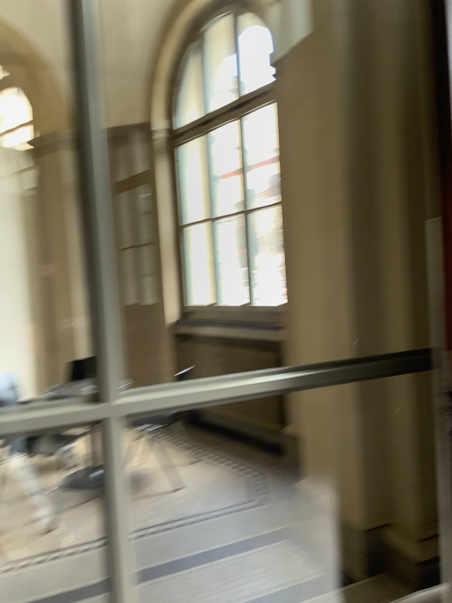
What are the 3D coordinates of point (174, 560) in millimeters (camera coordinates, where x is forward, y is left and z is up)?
(2643, 278, -1378)

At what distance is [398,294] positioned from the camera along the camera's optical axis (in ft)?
7.86

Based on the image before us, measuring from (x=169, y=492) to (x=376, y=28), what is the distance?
3048 millimetres

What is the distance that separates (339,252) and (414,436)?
3.14 feet

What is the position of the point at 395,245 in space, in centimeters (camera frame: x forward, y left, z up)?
(239, -81, 26)

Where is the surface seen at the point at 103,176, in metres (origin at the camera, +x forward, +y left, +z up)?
(1.35, 0.33, 0.33)

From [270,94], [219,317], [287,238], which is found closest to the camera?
[287,238]

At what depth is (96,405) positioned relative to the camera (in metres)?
1.38

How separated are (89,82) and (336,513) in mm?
2333

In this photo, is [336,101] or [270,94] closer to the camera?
[336,101]

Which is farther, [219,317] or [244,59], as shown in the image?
[219,317]

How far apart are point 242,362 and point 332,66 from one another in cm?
283

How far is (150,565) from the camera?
8.61ft

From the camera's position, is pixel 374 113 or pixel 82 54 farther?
pixel 374 113

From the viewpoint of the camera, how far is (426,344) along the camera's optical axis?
234 centimetres

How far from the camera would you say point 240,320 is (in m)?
4.70

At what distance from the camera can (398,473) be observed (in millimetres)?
2430

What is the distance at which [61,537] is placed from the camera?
299 centimetres

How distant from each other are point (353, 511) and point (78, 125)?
7.32 feet

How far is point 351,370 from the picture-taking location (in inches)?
67.6

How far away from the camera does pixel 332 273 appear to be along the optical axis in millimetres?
2582

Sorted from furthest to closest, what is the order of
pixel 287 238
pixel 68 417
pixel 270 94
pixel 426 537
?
pixel 270 94 → pixel 287 238 → pixel 426 537 → pixel 68 417

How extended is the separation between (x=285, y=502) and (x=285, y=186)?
78.7 inches
